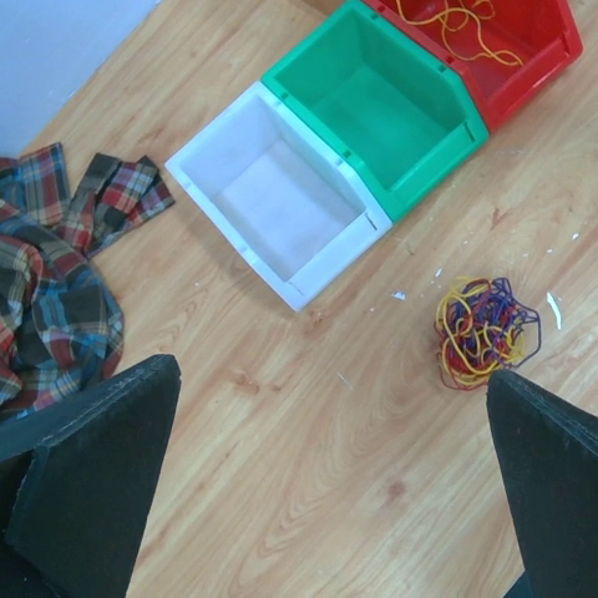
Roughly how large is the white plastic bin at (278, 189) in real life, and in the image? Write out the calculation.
Actual size ≈ 18.7 cm
Opposite edges: (213, 119), (346, 267)
Size in the image = √((346 − 213)² + (267 − 119)²) = 199 px
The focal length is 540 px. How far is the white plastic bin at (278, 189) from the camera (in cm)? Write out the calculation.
Depth = focal length × actual size / size in the image = 540 × 18.7 / 199 = 50.7 cm
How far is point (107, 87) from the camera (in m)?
0.645
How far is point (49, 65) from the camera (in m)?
0.611
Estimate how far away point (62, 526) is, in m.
0.088
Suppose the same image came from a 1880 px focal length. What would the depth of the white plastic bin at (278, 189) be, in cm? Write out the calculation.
Depth = focal length × actual size / size in the image = 1880 × 18.7 / 199 = 176.7 cm
